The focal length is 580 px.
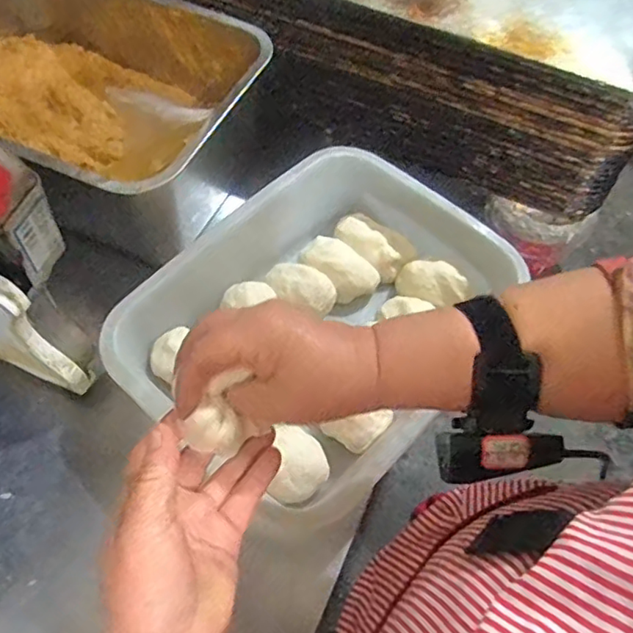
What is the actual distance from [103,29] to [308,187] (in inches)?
13.42

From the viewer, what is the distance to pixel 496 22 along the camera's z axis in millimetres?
621

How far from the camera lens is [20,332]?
47.3cm

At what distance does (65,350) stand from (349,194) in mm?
329

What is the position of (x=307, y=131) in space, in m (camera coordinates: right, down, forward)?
(-0.012, -0.235, 0.739)

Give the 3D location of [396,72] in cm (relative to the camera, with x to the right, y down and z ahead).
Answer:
(8.5, -26.0, 62.2)

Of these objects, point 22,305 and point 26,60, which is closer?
point 22,305

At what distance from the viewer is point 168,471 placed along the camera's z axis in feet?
0.952

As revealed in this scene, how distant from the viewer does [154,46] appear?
69.3 centimetres

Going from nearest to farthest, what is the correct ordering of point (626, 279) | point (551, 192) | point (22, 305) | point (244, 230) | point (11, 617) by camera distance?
point (626, 279) → point (22, 305) → point (11, 617) → point (244, 230) → point (551, 192)

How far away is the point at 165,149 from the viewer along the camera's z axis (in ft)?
1.831

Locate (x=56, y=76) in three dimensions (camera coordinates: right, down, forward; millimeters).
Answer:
(-309, -285, 694)

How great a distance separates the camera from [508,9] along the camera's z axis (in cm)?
62.9

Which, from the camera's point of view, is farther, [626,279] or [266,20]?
[266,20]

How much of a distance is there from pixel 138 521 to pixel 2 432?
349 millimetres

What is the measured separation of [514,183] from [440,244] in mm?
143

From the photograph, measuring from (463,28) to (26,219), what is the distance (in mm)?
478

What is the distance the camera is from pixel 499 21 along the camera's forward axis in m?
0.621

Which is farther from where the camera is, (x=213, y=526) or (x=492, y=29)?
(x=492, y=29)

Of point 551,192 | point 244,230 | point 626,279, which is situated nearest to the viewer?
point 626,279

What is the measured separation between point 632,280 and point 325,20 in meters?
0.449

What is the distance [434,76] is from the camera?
1.985 ft

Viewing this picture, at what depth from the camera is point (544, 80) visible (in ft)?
1.840
